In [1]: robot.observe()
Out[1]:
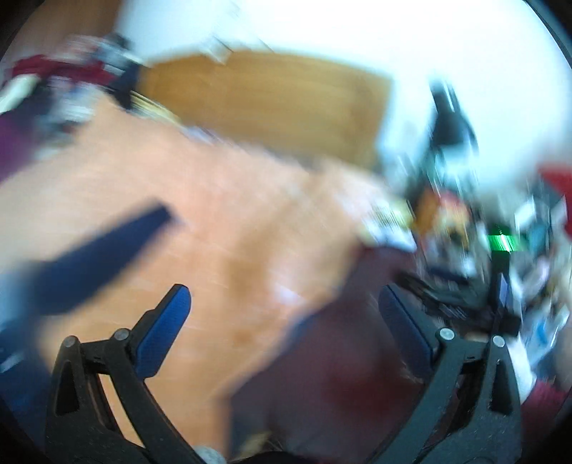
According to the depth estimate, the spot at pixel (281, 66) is 796 millimetres from the camera.
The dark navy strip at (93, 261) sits 285 millimetres from the camera.
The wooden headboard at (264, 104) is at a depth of 871 millimetres.
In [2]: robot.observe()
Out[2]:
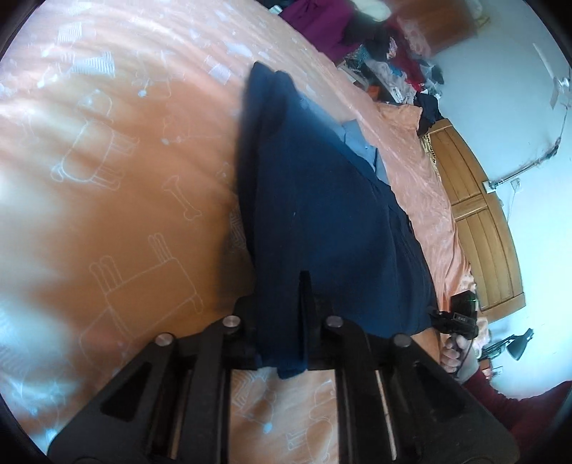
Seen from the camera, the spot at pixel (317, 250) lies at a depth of 164 millimetres.
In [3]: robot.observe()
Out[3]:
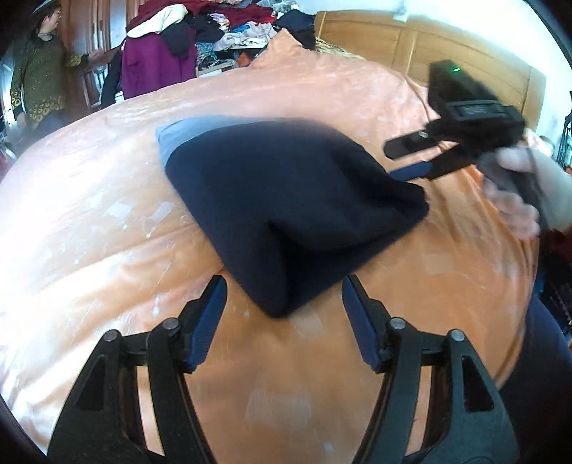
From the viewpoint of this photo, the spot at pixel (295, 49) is 985 millimetres away.
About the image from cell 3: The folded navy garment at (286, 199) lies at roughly 192 millimetres from the camera.
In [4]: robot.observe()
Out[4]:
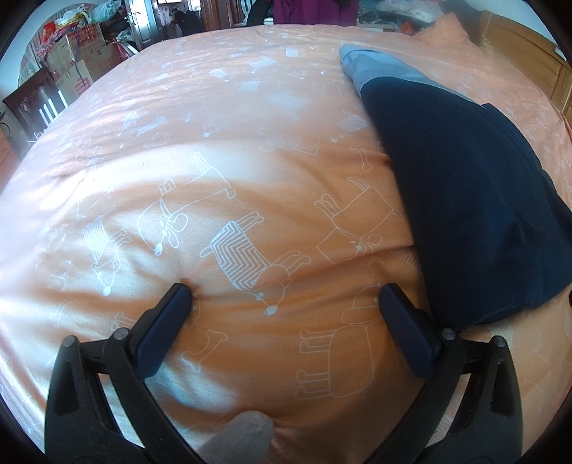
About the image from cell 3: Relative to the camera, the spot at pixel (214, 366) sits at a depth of 119 millimetres.
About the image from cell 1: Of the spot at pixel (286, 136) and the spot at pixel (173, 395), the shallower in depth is the spot at pixel (173, 395).
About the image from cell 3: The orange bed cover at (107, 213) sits 221 millimetres from the camera.
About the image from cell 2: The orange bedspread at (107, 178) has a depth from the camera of 65 millimetres.
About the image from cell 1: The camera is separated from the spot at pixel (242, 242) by 436 millimetres.
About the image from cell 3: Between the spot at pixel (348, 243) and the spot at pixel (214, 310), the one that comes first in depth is the spot at pixel (214, 310).
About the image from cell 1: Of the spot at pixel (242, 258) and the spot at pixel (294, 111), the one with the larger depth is the spot at pixel (294, 111).
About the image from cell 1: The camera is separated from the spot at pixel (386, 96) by 698 millimetres.
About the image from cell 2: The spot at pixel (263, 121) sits 158 millimetres from the camera.
